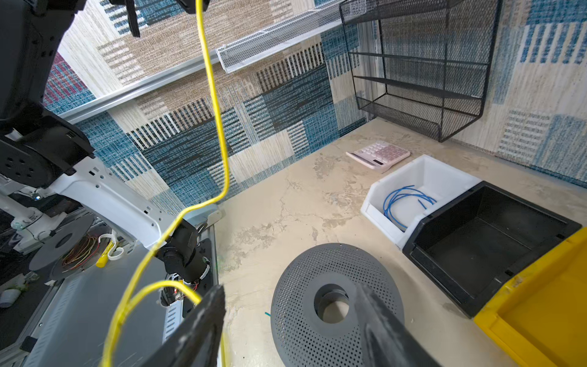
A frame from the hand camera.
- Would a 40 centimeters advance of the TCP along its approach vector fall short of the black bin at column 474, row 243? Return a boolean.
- False
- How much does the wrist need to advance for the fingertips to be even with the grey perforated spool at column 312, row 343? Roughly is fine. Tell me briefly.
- 10 centimeters.
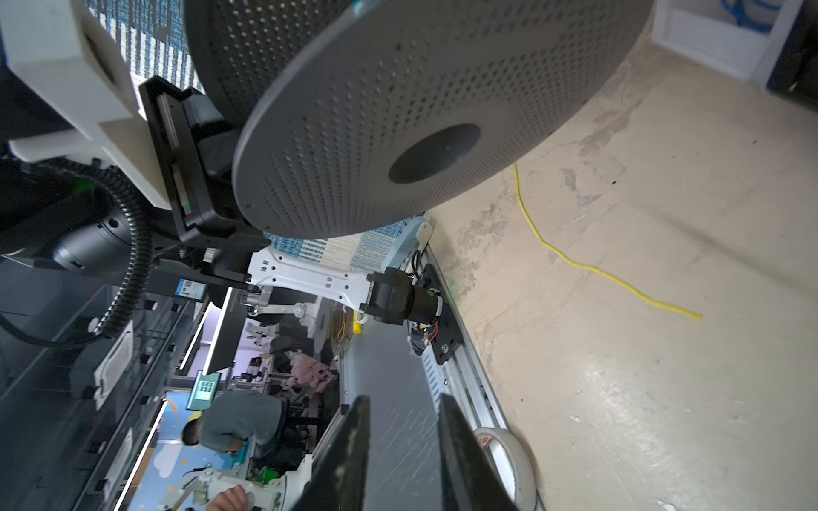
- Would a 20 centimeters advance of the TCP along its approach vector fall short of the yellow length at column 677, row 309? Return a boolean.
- False
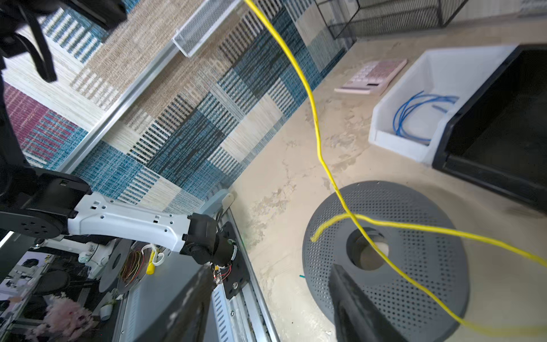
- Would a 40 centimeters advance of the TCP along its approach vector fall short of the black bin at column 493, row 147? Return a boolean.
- False
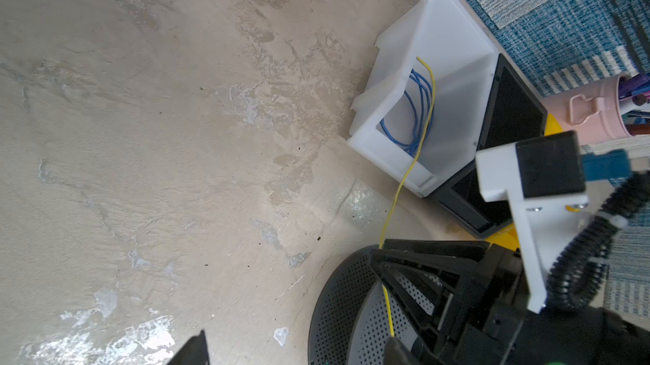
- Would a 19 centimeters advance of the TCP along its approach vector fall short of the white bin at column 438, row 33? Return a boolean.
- True
